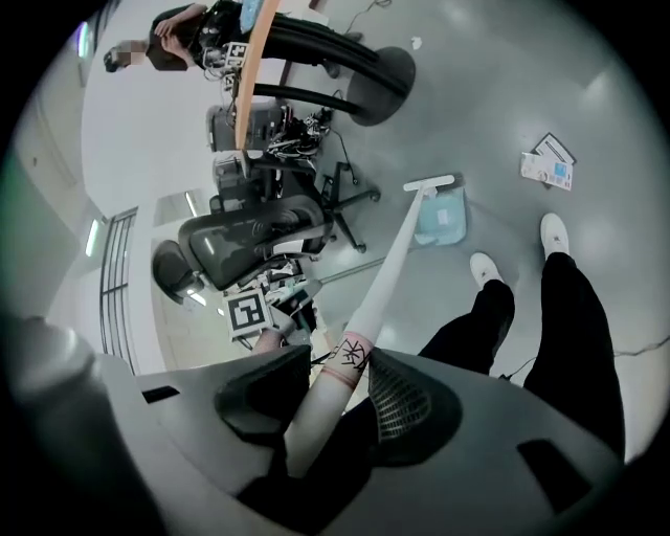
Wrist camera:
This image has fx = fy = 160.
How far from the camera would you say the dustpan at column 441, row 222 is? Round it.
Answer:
Around 0.63 m
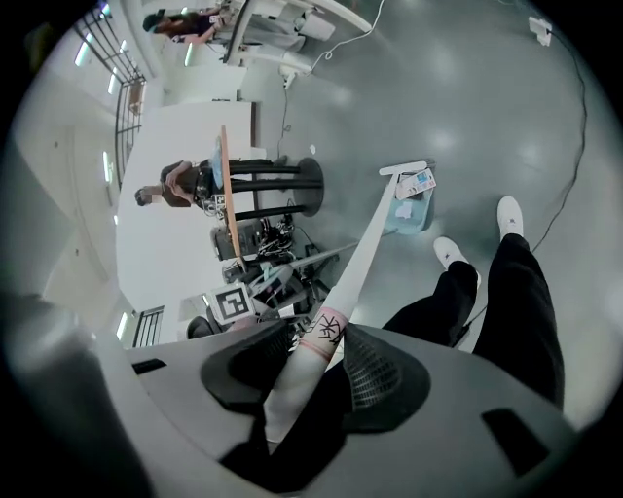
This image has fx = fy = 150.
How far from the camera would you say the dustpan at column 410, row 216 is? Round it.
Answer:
Around 0.63 m
